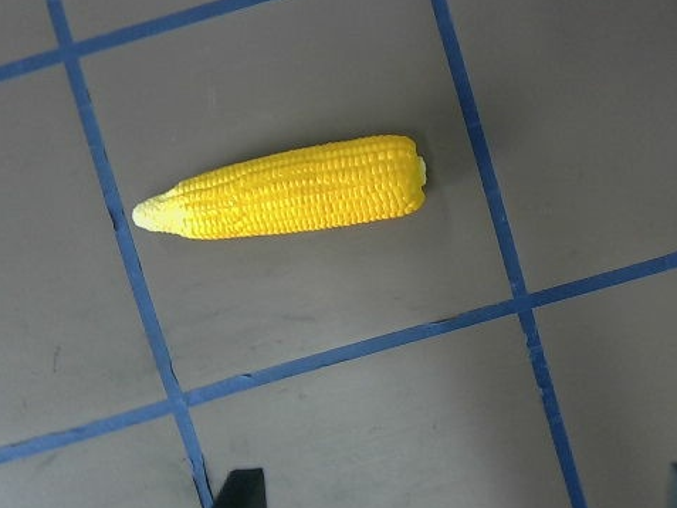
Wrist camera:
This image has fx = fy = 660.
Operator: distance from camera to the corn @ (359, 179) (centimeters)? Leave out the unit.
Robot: 38.2
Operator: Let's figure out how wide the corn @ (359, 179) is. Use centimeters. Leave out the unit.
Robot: 4.7
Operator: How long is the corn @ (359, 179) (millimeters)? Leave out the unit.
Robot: 183
